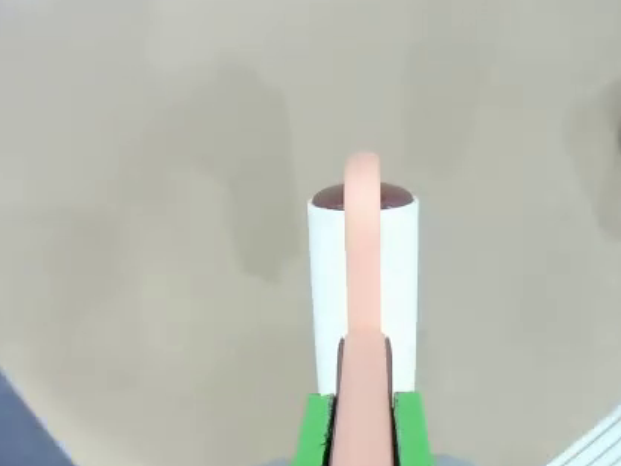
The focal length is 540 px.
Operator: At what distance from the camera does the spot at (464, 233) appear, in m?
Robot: 0.396m
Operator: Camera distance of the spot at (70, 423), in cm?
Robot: 36.9cm
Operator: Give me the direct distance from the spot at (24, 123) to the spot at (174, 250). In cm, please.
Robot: 14.5cm
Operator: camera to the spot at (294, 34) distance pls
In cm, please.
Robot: 36.7cm
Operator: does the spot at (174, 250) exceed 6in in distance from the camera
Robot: Yes
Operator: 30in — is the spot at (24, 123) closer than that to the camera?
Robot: Yes
